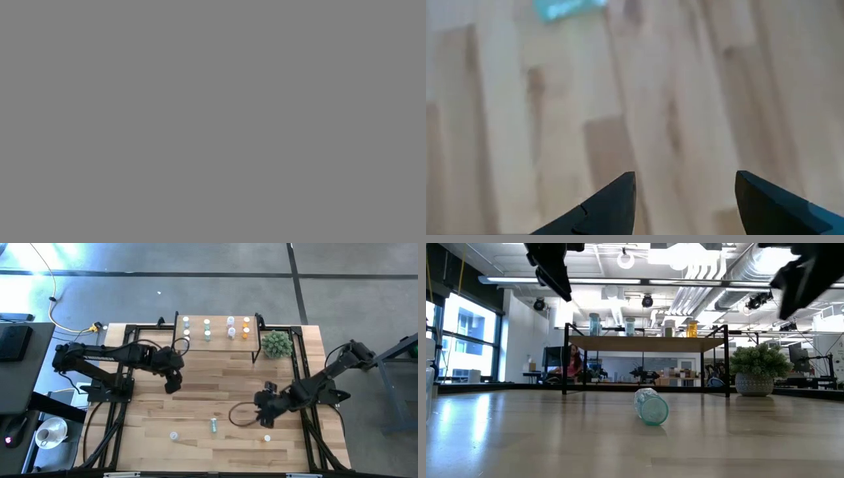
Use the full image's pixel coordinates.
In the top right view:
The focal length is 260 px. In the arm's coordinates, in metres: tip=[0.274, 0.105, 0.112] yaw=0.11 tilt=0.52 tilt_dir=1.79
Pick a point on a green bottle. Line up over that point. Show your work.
Green bottle: at (568, 5)
Going straight down, the gripper lands at: (685, 180)
Error right in the image ≈ -0.107 m
Error up in the image ≈ 0.159 m
Image right, in the arm's axes = (cos(yaw), sin(yaw)) = (cos(0.11), sin(0.11)) = (0.994, 0.110)
Image up, in the arm's axes = (-sin(yaw), cos(yaw)) = (-0.110, 0.994)
Move = error right × image right + error up × image up = -0.107 × (0.994, 0.110) + 0.159 × (-0.110, 0.994) = (-0.124, 0.146) m
New position = tip + move = (0.274, 0.105) + (-0.124, 0.146) = (0.150, 0.251) m
Length of the move = √((-0.124)² + 0.146²) = 0.192 m
Already lined up (within 0.02 m)? 0.192 ≥ 0.02, so no
